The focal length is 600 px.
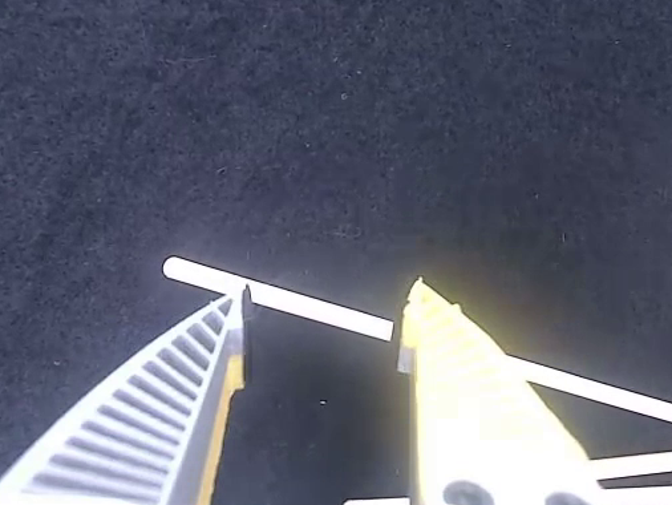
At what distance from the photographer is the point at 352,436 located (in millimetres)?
172

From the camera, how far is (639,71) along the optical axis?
0.204 m

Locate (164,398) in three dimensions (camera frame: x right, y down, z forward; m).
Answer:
(-0.028, 0.024, 0.100)

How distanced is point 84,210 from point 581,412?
0.513ft

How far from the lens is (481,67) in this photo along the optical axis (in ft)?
0.624

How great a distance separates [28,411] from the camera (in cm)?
15.2

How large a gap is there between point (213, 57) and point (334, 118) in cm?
3.9

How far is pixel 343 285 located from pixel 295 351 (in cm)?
2.3

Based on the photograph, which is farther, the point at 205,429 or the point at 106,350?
the point at 106,350

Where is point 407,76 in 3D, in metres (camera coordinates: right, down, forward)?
(0.022, -0.054, 0.184)

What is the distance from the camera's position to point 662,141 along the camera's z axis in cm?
20.4

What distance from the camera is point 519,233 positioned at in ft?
0.621

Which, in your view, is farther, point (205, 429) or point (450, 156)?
point (450, 156)

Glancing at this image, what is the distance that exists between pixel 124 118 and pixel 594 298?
15.1 centimetres

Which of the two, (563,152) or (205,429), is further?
(563,152)

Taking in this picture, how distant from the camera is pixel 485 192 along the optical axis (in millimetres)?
187

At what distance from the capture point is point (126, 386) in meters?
0.102

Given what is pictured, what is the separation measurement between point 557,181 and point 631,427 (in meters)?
0.079

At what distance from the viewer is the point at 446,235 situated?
183mm

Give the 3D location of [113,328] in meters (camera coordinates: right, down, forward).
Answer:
(-0.058, 0.020, 0.158)
